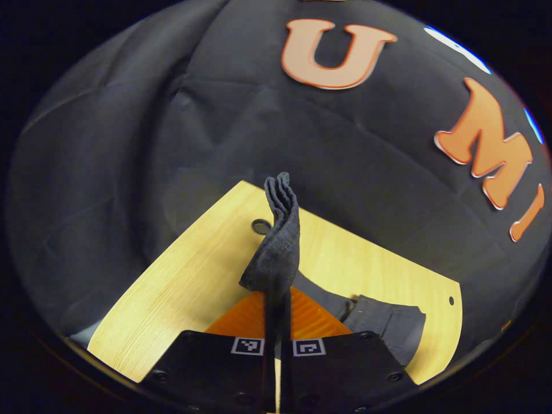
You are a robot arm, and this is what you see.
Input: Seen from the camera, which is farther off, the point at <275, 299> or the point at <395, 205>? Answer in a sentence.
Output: The point at <395, 205> is the farther one.
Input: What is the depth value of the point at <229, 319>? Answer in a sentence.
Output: It's about 0.088 metres away.
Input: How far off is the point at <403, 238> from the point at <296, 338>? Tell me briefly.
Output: Around 0.580 metres.
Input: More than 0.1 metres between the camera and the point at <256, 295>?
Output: yes
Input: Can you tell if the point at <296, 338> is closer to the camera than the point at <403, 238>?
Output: yes
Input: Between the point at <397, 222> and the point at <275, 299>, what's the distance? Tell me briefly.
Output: Straight line: 0.498 metres.
